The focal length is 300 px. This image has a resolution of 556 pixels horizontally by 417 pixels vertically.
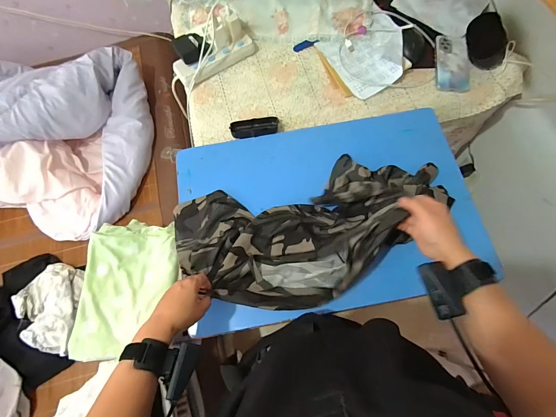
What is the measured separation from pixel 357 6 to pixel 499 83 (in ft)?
1.356

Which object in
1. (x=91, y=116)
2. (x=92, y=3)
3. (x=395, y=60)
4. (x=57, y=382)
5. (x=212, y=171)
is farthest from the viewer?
(x=92, y=3)

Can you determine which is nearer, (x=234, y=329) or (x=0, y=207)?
(x=234, y=329)

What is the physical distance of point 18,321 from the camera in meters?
0.897

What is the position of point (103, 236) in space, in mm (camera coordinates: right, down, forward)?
(-441, 71, 750)

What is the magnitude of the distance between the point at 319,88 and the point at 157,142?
0.662 m

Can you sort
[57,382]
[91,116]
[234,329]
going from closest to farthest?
[234,329] → [57,382] → [91,116]

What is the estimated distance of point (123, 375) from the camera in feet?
1.164

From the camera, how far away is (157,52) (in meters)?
1.252

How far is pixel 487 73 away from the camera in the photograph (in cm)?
75.6

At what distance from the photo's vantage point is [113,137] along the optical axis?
1012 millimetres

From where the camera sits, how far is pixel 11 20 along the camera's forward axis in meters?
1.105

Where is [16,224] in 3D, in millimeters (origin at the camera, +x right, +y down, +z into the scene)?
(-907, 57, 1024)

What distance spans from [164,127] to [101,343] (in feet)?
2.457

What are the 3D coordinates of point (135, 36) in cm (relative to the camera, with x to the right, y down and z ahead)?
(-61.4, -73.8, 127.1)

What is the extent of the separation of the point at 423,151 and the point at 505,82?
0.314m

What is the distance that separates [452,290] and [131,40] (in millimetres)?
1454

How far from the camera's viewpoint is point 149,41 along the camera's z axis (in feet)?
4.094

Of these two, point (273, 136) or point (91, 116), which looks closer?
point (273, 136)

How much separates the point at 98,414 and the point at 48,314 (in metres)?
0.693

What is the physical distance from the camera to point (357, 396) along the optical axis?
0.630 ft

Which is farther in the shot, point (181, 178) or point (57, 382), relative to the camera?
point (57, 382)

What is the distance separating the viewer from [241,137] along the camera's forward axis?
67.2 centimetres
